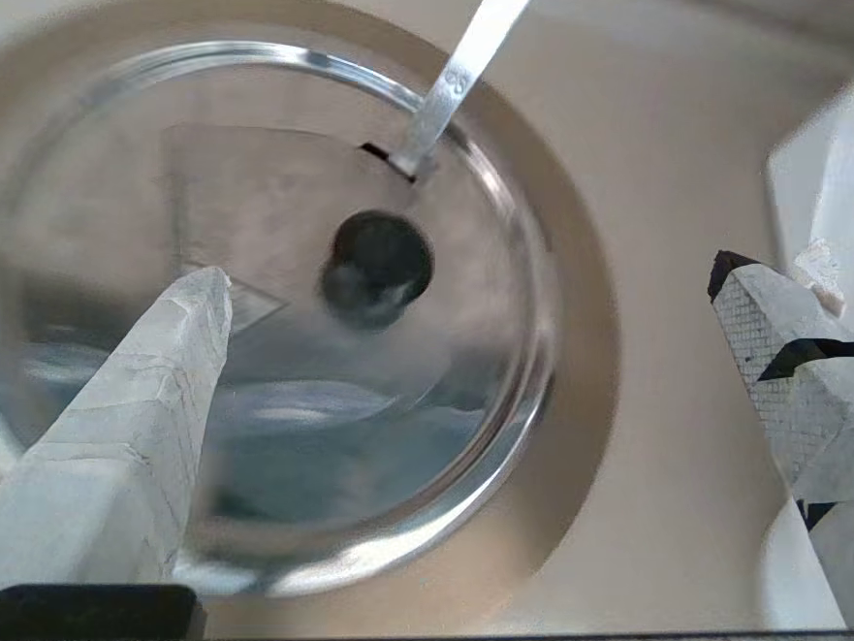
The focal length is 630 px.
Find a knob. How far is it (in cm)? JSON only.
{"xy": [379, 267], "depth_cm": 25.6}
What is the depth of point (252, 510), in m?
0.231
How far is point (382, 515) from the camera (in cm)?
24.2
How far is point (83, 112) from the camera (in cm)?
26.5
